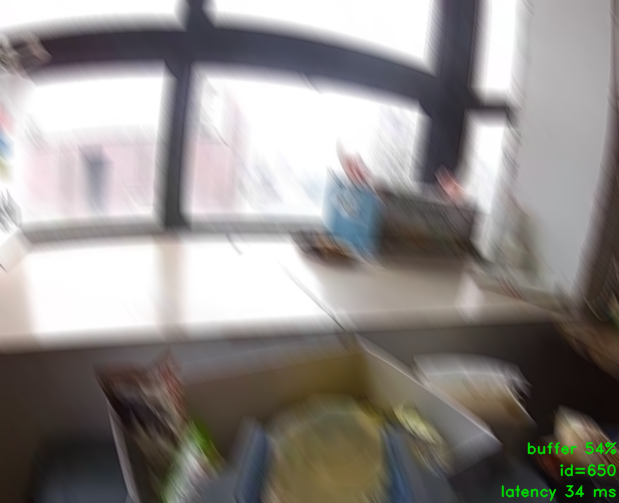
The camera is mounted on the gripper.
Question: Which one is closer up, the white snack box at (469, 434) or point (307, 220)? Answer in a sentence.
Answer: Comparing how far the white snack box at (469, 434) and point (307, 220) are from the camera, the nearer is the white snack box at (469, 434).

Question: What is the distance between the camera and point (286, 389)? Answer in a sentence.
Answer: Relative to the camera, point (286, 389) sits at a depth of 40.9 cm.

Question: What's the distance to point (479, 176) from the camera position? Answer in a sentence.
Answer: Point (479, 176) has a depth from the camera of 102.8 cm.

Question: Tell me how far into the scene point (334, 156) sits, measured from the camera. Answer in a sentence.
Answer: Point (334, 156) is at a depth of 106.2 cm.

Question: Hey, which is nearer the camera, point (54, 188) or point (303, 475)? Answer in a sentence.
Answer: When point (54, 188) and point (303, 475) are compared by distance to the camera, the closer is point (303, 475).

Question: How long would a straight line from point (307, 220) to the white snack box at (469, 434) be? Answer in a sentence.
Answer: The 3D distance between point (307, 220) and the white snack box at (469, 434) comes to 81.9 cm.

